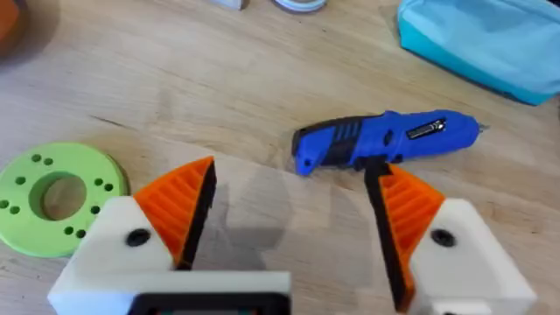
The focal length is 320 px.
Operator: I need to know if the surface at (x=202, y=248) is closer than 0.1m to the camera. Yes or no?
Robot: No.
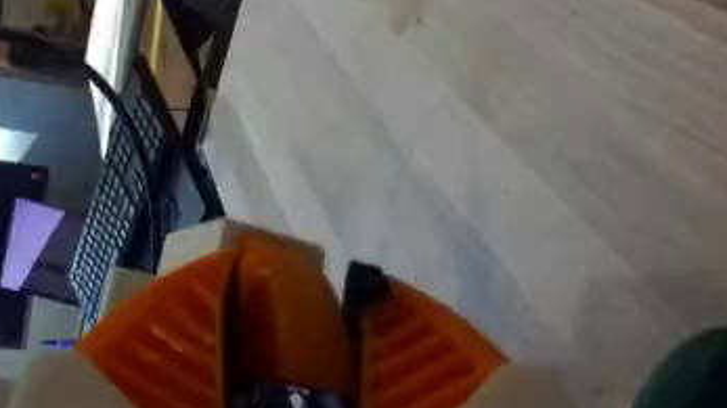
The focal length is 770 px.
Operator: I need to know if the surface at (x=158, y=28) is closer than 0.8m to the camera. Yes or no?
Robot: No.
